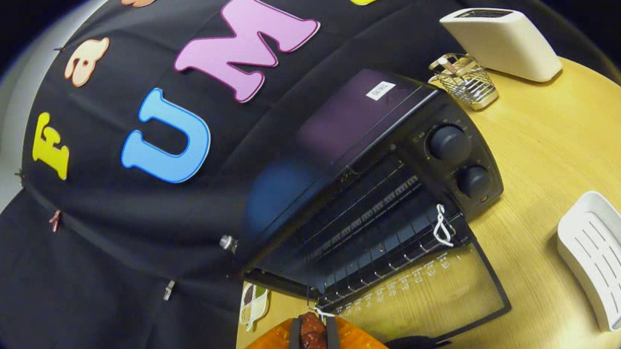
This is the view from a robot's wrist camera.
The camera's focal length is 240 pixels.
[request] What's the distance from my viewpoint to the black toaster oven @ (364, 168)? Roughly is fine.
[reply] 0.21 m
